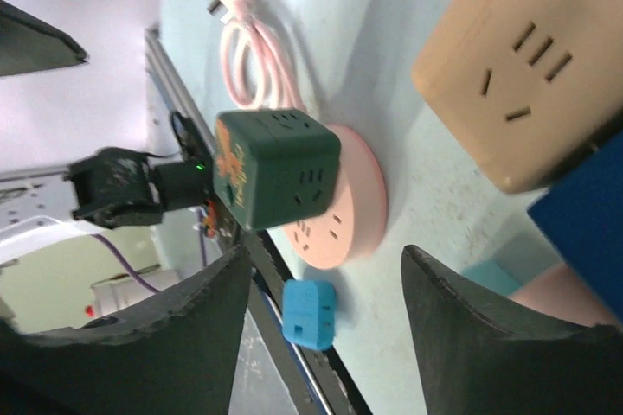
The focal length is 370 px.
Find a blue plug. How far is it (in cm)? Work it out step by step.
Position in the image: (309, 296)
Endpoints: (307, 347), (310, 280)
Size in the image = sqrt((310 - 307)^2 + (347 - 280)^2) = 67 px
Real size ≈ 5.6 cm
Depth = focal length * real size / size in the image = 370 * 5.6 / 67 = 30.9 cm
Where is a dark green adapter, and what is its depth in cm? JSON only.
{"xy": [276, 160], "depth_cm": 19.4}
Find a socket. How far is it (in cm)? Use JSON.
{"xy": [536, 69], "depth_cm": 9.3}
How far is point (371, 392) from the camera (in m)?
0.302
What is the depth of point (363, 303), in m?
0.285
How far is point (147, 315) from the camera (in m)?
0.082
